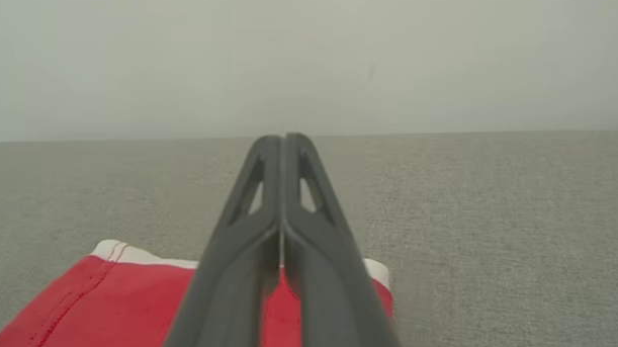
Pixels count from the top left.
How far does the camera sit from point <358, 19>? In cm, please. Roughly 50.8 cm from the viewpoint.
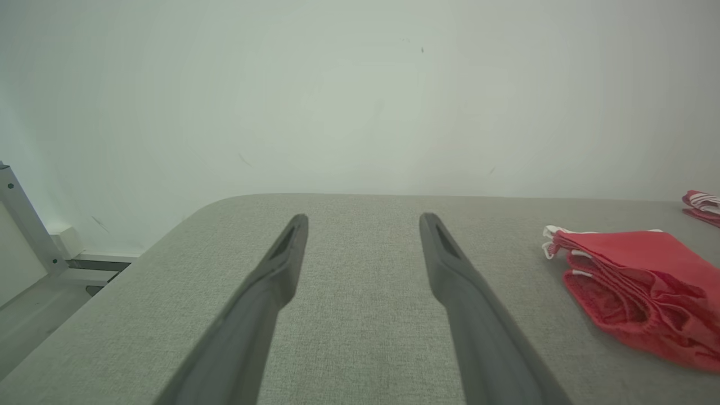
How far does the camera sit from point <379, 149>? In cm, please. Roughly 61.2 cm from the viewpoint.
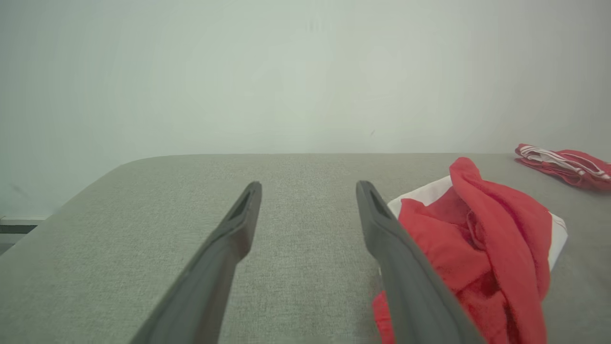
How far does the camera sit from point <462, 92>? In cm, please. Roughly 61.1 cm from the viewpoint.
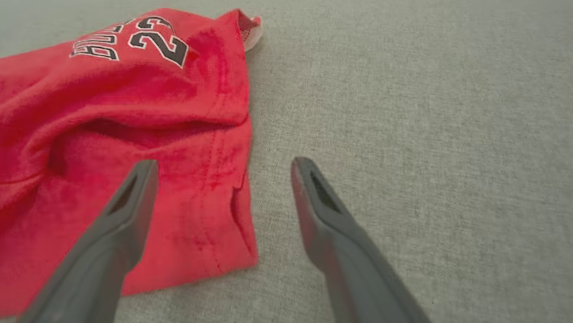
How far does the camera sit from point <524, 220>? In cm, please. Roughly 14.4 cm from the viewpoint.
